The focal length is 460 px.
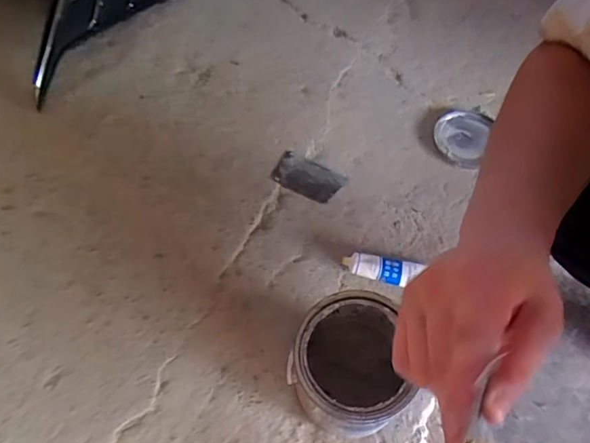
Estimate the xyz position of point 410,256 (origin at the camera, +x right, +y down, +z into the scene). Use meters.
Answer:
(0.197, 0.059, 0.779)

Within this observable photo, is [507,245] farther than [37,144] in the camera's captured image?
No

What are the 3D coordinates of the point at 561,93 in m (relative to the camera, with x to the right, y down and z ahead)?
(0.210, -0.100, 0.358)

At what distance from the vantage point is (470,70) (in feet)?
3.026

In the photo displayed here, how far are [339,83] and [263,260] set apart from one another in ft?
1.370

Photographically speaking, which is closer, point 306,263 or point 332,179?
point 306,263

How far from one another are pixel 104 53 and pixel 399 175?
0.656 meters

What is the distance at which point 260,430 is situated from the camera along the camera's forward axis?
0.644m

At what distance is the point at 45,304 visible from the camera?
2.443 ft

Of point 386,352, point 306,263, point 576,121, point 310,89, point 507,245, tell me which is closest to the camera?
point 507,245

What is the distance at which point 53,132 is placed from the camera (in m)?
0.891

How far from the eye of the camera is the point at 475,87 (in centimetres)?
93.1

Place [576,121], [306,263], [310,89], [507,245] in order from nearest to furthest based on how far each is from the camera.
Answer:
1. [507,245]
2. [576,121]
3. [306,263]
4. [310,89]

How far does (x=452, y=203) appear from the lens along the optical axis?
78.3cm

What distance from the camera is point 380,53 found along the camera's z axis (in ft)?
3.159

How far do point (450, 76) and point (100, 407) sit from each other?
0.839 m

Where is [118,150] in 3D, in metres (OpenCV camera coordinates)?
(-0.320, -0.129, 0.862)

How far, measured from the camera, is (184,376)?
677 millimetres

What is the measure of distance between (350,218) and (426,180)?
15.9cm

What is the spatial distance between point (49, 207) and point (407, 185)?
623 mm

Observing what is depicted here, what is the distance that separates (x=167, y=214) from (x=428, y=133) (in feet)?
1.680

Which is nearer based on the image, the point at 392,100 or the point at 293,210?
the point at 293,210

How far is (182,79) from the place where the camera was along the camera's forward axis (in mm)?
906
